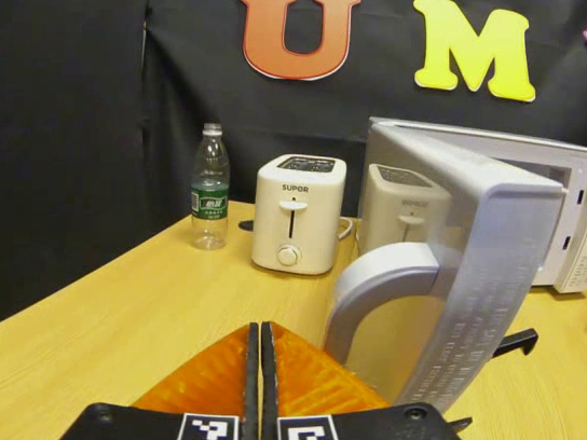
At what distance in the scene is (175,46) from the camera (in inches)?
28.89

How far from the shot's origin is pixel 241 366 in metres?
0.117

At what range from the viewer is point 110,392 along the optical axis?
235mm

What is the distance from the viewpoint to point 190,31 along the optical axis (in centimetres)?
72.7

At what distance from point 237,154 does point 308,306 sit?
544 millimetres

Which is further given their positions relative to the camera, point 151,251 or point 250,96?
point 250,96

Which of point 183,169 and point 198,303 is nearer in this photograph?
point 198,303

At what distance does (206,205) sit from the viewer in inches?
20.59

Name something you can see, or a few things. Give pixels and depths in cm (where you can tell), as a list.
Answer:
- toaster [292, 211]: 45.3 cm
- water bottle [208, 187]

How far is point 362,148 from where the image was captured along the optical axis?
803 millimetres

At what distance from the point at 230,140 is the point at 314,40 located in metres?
0.358

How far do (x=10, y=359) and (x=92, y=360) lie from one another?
0.296 feet

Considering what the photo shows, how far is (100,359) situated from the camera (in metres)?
0.271

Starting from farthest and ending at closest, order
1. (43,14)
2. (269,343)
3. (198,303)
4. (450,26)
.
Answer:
(450,26), (43,14), (198,303), (269,343)

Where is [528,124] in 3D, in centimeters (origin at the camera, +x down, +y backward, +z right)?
(-25.5, -72.1, 62.4)

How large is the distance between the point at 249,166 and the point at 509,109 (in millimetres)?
704

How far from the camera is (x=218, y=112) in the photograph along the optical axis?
0.800 meters

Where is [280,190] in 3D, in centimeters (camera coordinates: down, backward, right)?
(-4.4, -45.1, -1.8)
